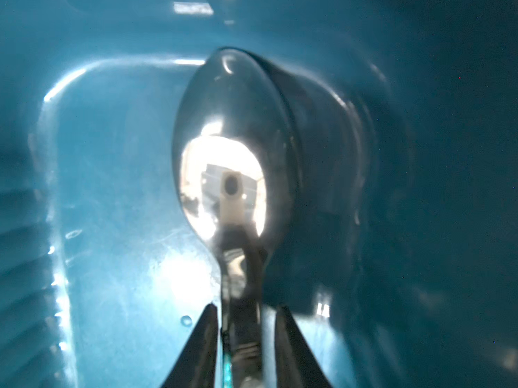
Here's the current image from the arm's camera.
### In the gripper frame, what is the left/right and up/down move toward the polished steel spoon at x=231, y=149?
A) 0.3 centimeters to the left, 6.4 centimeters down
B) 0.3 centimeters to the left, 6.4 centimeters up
B) 0.3 centimeters to the left, 6.4 centimeters up

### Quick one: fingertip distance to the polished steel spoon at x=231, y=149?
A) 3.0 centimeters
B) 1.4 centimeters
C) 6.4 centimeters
C) 6.4 centimeters

